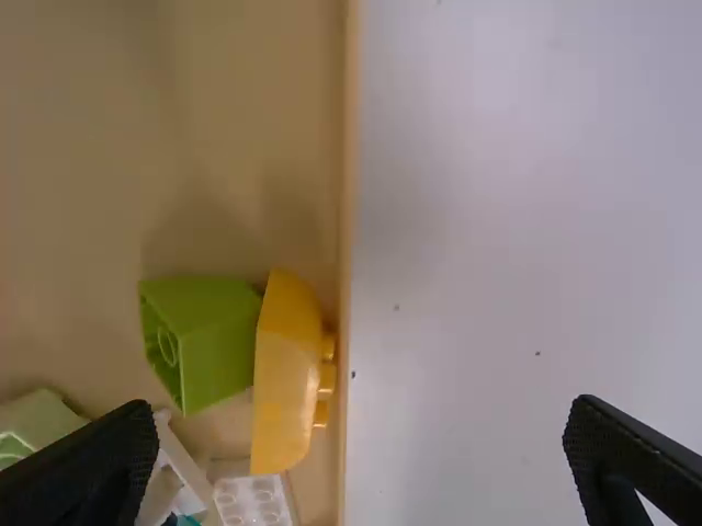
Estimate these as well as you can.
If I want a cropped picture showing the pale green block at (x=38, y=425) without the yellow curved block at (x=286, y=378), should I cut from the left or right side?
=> right
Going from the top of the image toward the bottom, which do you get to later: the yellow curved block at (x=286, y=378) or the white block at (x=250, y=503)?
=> the white block
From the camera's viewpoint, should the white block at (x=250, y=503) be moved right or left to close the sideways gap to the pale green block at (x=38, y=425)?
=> left
